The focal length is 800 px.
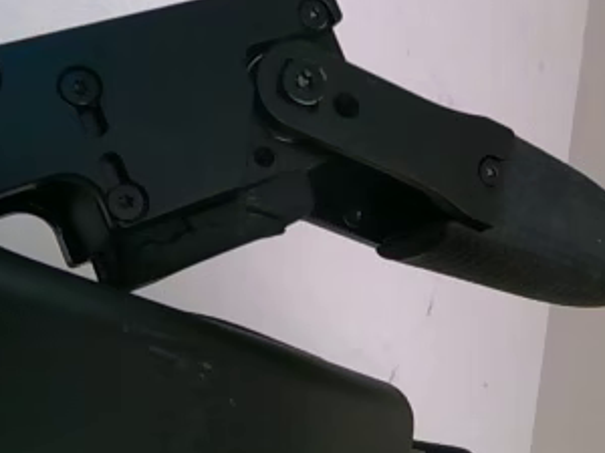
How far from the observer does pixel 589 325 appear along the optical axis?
1.801 feet

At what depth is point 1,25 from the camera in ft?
0.69

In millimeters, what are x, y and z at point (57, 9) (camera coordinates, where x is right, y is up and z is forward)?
(-69, 61, 225)

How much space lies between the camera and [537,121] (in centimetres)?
53.8

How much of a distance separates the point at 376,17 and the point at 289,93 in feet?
0.97

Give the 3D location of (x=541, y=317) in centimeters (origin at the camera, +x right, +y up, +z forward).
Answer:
(16.8, -6.4, 55.1)

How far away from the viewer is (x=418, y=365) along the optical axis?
0.40m

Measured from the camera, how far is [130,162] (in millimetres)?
76

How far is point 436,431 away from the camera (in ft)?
1.39

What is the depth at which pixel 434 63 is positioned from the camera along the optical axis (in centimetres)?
41.3

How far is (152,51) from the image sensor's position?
7.9cm

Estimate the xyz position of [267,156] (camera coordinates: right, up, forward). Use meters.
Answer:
(-0.004, 0.007, 0.084)

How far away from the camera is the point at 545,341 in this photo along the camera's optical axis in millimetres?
556

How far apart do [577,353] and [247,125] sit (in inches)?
20.33
